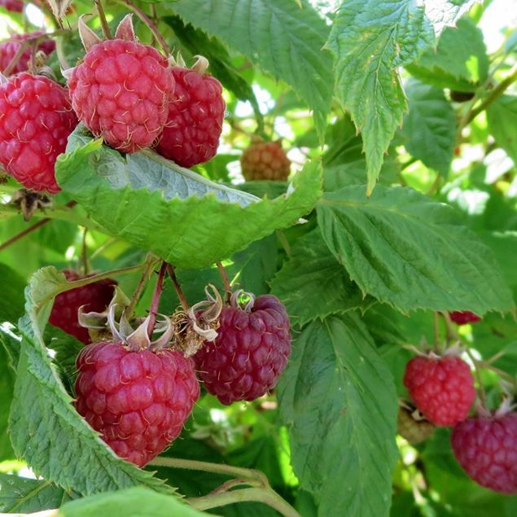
What's the grasp width for the raspberry @ [134, 396]?
Answer:
2.0cm.
I'm wondering whether the cluster of raspberries @ [166, 374] is less wide than 7cm. (Y/N)
Answer:
Y.
Grasp planning: width of the hairy stem @ [212, 468]?
Answer:
0.2cm.
